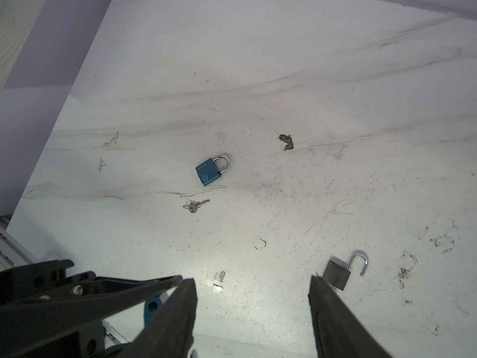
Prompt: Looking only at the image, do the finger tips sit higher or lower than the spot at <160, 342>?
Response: higher

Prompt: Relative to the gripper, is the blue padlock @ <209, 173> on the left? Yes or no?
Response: yes

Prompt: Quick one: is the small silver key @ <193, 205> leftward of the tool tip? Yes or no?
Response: yes

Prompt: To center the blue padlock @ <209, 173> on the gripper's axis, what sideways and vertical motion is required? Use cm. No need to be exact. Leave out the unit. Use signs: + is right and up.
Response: (-7, -7)

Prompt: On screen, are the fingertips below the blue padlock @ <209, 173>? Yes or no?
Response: yes

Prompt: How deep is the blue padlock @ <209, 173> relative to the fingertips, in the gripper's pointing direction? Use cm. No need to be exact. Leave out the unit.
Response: 26

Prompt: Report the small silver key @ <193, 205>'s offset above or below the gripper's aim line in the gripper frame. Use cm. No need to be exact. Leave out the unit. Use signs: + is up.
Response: -13

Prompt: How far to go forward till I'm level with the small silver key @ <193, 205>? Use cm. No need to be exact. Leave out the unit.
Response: 25

